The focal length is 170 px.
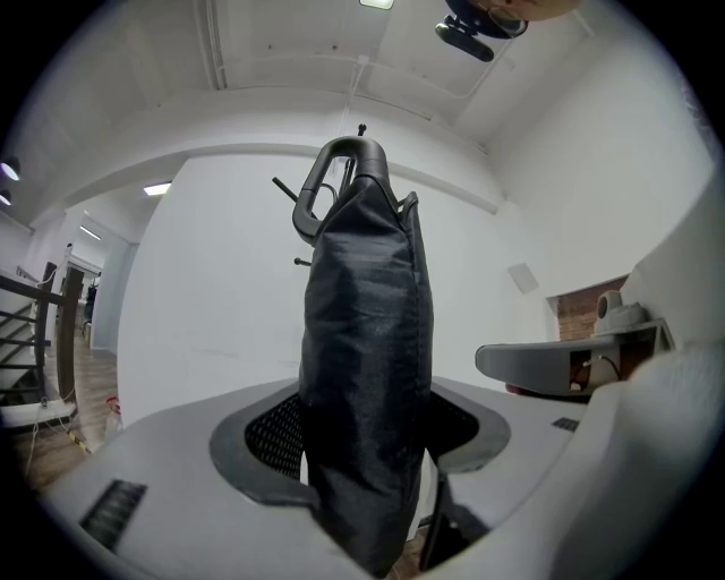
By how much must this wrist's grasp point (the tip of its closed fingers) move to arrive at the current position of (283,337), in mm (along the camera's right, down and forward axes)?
(-314, 130, 500)

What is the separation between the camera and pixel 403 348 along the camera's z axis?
69mm

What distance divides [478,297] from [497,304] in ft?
0.597

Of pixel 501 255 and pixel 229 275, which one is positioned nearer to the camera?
pixel 229 275

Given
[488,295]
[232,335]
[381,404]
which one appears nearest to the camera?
[381,404]

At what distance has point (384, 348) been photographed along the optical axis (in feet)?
0.219

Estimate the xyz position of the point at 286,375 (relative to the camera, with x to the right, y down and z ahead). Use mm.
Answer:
(-291, 325, 571)

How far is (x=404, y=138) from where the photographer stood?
3.499 ft

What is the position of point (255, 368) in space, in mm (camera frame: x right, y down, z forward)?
(-410, 302, 553)

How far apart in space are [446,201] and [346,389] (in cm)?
130.5

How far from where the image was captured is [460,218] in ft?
3.331

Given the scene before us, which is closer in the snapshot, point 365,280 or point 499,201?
point 365,280

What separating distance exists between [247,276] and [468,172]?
5.660 ft

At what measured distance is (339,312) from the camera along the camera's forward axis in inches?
2.88

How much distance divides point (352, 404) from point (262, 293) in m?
0.701

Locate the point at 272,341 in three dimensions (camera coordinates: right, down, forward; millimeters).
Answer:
(-348, 200, 596)

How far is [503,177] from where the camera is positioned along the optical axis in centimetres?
119.1

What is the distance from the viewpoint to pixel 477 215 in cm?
108.0

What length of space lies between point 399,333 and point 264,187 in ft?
3.440

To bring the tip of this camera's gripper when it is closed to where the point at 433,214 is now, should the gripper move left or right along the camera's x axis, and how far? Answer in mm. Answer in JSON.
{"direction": "right", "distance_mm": 422}

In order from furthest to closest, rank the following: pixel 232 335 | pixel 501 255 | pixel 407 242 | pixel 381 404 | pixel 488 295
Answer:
pixel 501 255 → pixel 488 295 → pixel 232 335 → pixel 407 242 → pixel 381 404

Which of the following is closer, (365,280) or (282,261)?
(365,280)

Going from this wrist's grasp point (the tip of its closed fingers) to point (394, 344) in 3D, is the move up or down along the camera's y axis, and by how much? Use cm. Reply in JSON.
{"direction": "up", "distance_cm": 3.1}

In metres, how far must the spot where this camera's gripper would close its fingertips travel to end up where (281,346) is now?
0.607

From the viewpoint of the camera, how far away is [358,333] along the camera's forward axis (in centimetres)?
6.8

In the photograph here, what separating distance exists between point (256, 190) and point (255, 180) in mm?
88

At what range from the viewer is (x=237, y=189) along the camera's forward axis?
72.5cm
